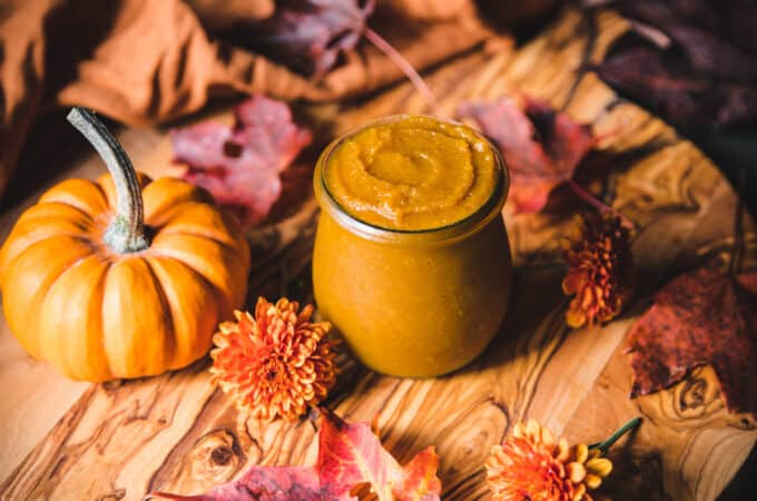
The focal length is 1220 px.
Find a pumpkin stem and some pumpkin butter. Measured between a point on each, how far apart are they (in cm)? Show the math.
Pumpkin stem: at (123, 180), depth ≈ 43.7 cm
Pumpkin butter: at (411, 243), depth ≈ 41.2 cm
Gap across the image ≈ 10.5 cm
Depth gap = 43.7 - 41.2 = 2.5 cm
Distance = √(gap across the image² + depth gap²) = √(10.5² + 2.5²) = 10.8 cm
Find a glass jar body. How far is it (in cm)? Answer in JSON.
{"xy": [413, 294], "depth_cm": 43.1}
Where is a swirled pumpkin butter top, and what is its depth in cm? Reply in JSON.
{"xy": [412, 174], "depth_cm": 42.6}
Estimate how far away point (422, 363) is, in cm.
45.5
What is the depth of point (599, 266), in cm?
47.0
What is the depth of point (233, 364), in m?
0.44
